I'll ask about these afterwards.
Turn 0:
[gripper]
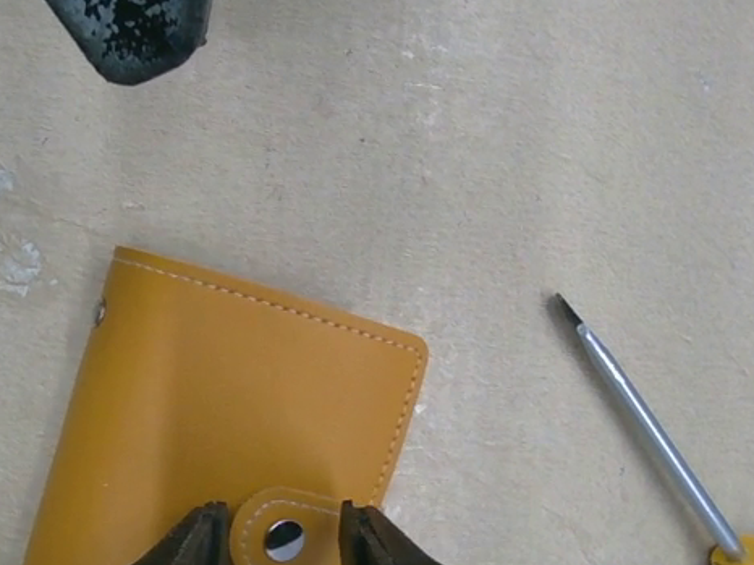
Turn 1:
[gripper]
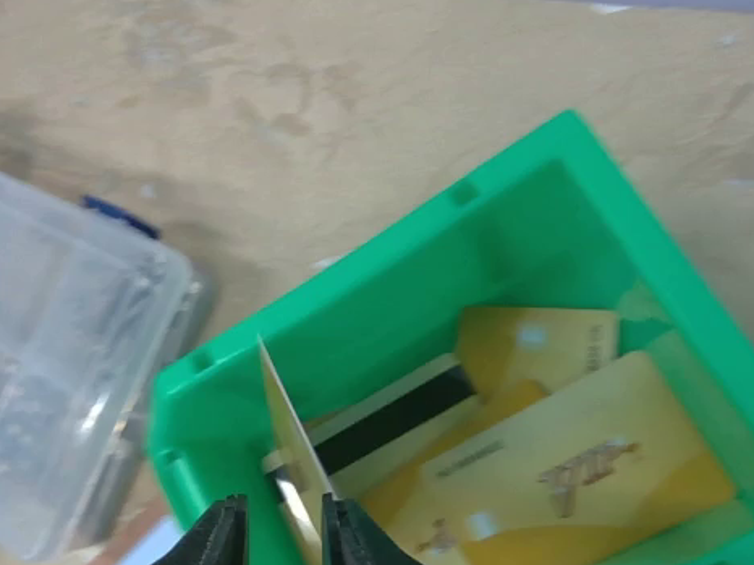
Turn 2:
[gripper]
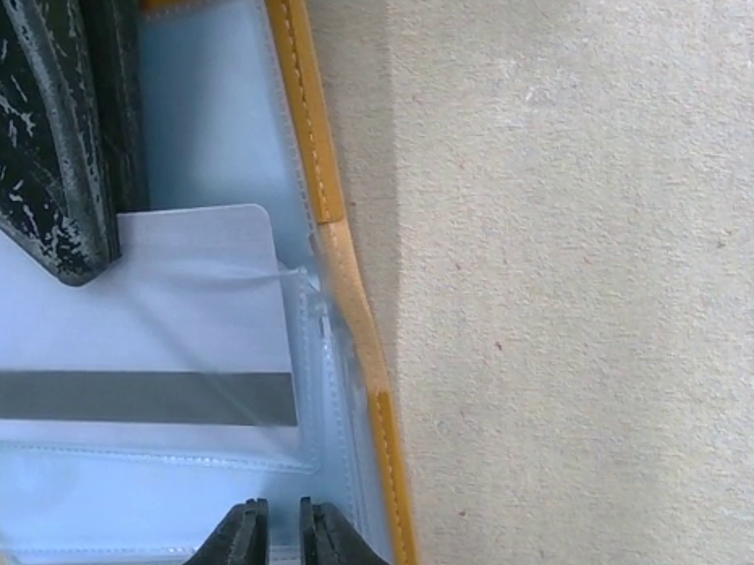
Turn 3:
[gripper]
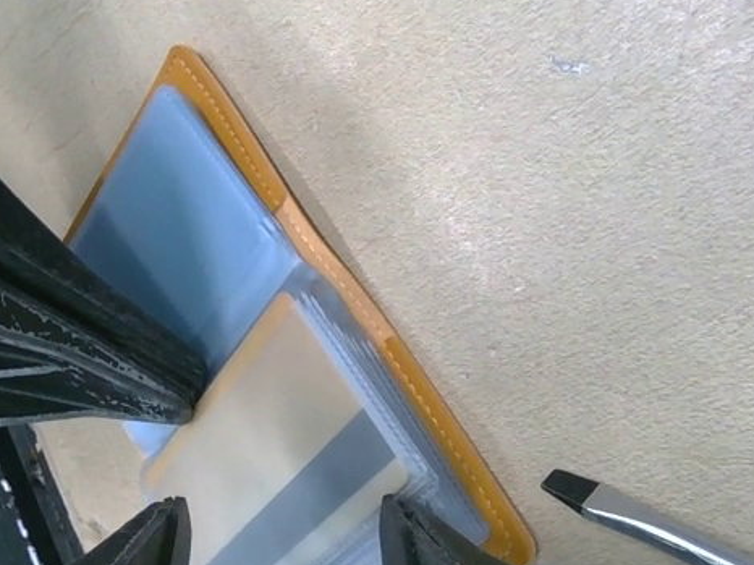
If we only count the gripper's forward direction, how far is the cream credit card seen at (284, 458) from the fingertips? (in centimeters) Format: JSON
{"answer_cm": 1.9}
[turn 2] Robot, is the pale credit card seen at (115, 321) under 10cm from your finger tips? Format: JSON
{"answer": true}
